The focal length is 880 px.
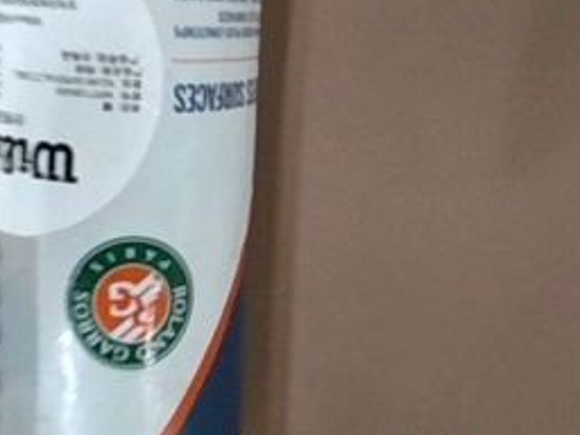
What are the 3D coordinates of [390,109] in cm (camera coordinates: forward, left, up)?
(24.3, -2.7, 3.0)

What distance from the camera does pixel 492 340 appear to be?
0.835 feet

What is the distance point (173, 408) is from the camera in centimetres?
19.6

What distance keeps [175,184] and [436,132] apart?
87 mm

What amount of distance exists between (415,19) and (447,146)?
1.40 inches

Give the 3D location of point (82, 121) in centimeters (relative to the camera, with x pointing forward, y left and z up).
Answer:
(17.9, 4.3, 2.0)

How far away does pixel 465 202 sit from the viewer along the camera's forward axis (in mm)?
247

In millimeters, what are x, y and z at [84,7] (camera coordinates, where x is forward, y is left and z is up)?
(174, 42, 43)

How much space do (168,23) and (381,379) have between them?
129 mm

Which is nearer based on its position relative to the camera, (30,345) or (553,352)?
(30,345)

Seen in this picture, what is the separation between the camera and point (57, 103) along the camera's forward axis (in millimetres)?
179

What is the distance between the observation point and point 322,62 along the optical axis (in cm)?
24.1

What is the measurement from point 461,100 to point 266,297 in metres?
0.08

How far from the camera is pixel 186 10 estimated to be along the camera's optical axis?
0.18 metres

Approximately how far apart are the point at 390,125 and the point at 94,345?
103 mm

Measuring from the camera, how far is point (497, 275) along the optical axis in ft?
0.82

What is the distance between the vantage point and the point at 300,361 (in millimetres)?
262

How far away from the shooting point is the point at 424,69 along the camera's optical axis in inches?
9.44

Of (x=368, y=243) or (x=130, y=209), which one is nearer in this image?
(x=130, y=209)

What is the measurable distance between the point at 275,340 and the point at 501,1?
0.375ft
